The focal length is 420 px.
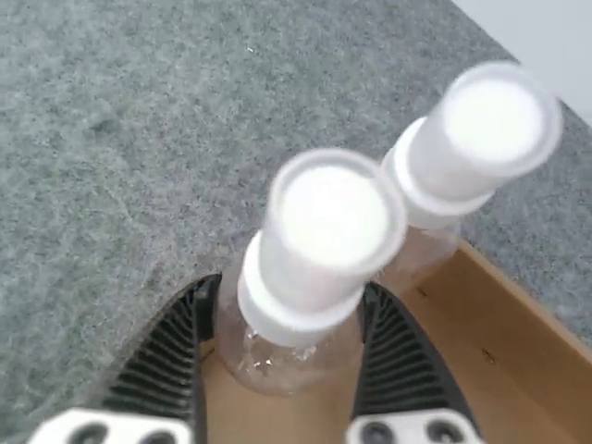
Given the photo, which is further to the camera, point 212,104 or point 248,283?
point 212,104

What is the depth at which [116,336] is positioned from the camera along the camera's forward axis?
183mm

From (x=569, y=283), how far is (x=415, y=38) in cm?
18.3

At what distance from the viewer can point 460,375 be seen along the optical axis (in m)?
0.199

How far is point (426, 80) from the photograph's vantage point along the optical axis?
0.898 ft

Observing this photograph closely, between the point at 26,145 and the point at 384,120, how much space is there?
0.642 feet

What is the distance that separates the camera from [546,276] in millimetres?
231

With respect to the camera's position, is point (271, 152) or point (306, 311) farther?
point (271, 152)

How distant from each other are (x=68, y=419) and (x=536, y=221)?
0.811 ft

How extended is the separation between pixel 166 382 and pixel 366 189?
6.2cm

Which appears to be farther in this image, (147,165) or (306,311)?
(147,165)

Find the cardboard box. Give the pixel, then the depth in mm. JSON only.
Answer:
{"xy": [499, 361], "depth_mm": 198}

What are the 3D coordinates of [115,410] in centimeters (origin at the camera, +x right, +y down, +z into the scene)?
(-3.7, 3.7, 8.2)

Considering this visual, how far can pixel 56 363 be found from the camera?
0.574 ft

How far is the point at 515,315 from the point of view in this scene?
0.167 m

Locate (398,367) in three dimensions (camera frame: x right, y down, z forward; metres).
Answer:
(0.021, 0.033, 0.096)

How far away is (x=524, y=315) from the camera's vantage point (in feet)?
0.536

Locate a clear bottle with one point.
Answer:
[320,240]

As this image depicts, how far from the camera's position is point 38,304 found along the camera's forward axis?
0.182 metres
